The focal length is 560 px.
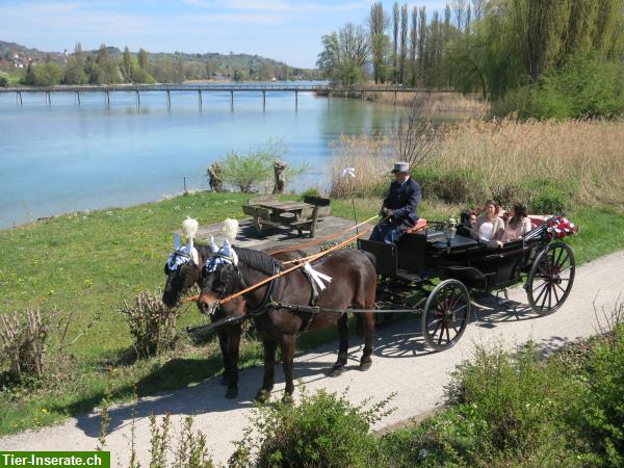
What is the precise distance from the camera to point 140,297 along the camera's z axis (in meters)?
6.90

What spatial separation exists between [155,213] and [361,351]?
10938 mm

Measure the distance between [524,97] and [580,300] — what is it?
22615 mm

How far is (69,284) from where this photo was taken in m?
10.2

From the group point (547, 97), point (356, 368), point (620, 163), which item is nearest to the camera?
point (356, 368)

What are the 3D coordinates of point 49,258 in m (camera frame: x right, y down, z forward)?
(-5.58, 0.52, 11.99)

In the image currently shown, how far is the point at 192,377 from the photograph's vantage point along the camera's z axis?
6465mm

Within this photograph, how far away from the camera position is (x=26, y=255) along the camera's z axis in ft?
40.5

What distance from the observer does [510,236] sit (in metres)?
8.16

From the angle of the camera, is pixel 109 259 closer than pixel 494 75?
Yes

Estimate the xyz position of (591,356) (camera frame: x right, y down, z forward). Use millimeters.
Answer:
(2896, 1268, 5855)

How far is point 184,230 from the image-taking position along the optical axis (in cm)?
531

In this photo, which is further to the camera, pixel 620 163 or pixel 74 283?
pixel 620 163

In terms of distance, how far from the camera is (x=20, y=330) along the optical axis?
6227 millimetres

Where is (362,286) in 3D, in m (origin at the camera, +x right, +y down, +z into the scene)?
(0.58, 0.60, 6.50)

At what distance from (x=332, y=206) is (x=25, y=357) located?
10.9 meters

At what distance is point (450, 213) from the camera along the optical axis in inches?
561

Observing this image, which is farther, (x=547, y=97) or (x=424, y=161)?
(x=547, y=97)

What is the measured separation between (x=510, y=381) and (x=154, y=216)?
13.0 m

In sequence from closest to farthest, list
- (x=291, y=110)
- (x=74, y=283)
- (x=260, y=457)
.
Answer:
(x=260, y=457) → (x=74, y=283) → (x=291, y=110)

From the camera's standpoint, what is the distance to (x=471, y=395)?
5332 mm

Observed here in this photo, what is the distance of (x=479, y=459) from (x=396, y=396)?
1787 millimetres

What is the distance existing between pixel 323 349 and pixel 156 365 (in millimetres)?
2076
